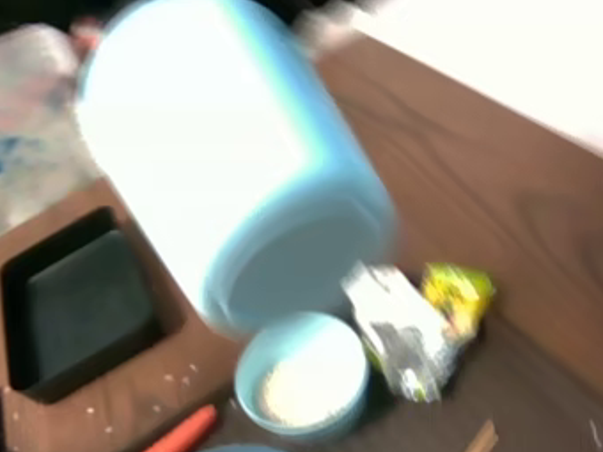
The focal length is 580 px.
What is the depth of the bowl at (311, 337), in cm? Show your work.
Physical span: about 12.3 cm
Edges: (236, 374), (368, 374)
Apparent span = 368 - 236 = 132 px
Depth = focal length * physical span / apparent span = 580 * 12.3 / 132 = 54.0 cm
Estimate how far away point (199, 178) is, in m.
0.147
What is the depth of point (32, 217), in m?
0.967
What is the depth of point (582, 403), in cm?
45.5
